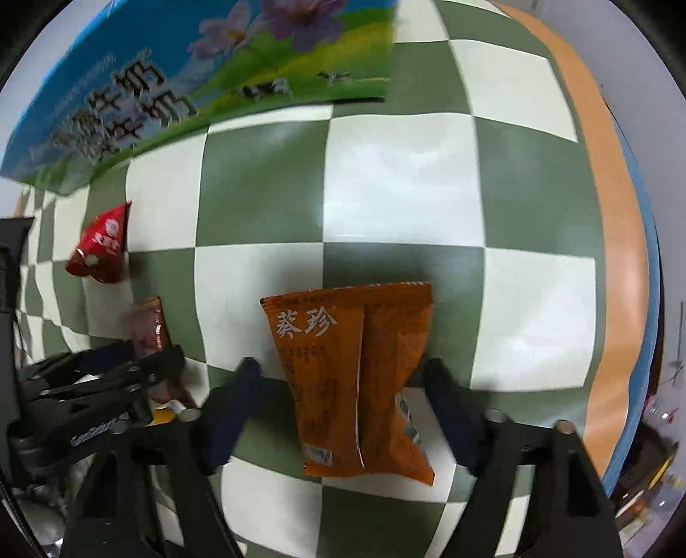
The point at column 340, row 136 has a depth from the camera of 0.135 m.
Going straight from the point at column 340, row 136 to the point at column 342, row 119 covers 0.013 m.
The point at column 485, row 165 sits 0.120 m from the camera.
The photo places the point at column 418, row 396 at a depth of 0.129 m.
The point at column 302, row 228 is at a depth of 0.141 m.
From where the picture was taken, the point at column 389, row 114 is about 0.128 m away.
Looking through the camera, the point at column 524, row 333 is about 0.119 m away.
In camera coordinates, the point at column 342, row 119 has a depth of 0.133 m.
